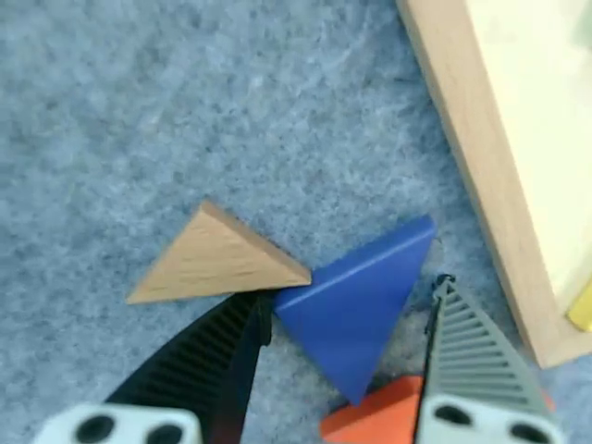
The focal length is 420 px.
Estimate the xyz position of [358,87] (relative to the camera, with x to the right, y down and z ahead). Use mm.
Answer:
(14, -30, 92)

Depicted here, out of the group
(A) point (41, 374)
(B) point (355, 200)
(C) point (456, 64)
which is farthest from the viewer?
(A) point (41, 374)

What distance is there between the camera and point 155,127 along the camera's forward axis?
9.5 cm

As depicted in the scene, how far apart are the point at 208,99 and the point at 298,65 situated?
21 millimetres

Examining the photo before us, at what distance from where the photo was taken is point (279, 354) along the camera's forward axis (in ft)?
0.421

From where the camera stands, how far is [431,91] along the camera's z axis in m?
0.090

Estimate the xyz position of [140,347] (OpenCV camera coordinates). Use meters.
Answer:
(-0.046, 0.037, 0.124)

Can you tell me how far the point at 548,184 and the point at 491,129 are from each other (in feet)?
0.088

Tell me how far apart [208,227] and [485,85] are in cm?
6.6

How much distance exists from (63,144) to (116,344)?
0.198ft

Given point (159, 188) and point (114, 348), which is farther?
point (114, 348)

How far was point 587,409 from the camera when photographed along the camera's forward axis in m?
0.146

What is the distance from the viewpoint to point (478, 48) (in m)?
0.082

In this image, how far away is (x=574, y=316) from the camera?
117mm

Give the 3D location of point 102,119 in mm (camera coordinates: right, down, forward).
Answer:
(-43, -23, 93)

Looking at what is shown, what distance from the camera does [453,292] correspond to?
11.0cm

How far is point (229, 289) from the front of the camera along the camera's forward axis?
105mm

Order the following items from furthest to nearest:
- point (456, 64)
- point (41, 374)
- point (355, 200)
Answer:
point (41, 374), point (355, 200), point (456, 64)

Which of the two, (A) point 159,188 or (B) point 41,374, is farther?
(B) point 41,374

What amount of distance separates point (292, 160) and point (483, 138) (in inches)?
1.66

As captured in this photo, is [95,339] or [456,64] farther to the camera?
[95,339]

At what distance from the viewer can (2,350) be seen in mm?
123

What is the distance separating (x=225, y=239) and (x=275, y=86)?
3.6 centimetres
